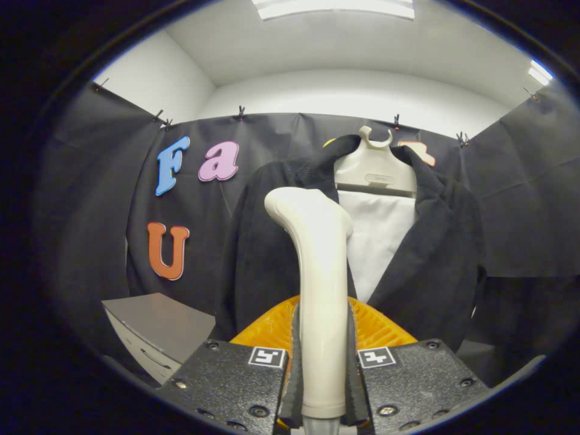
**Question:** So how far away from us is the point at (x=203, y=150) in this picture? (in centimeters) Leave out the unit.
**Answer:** 83.2

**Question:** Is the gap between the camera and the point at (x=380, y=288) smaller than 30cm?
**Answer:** yes

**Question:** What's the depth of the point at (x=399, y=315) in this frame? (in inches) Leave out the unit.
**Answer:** 7.1

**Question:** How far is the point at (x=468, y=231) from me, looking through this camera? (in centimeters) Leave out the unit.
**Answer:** 19.5

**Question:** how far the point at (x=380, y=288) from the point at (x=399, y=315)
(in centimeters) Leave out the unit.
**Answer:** 5.3

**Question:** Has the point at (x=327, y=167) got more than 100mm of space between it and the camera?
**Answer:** yes

